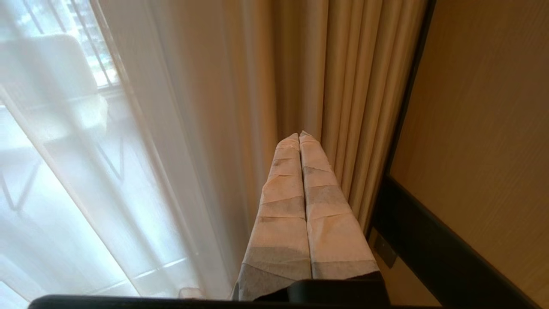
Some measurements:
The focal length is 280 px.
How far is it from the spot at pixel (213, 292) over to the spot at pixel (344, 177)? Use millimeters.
638 mm
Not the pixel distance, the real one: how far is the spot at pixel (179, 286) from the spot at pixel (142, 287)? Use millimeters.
122 mm
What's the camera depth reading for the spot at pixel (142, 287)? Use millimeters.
838 mm
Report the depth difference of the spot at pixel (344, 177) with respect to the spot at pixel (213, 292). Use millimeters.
-287 mm
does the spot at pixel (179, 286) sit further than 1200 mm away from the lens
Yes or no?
No
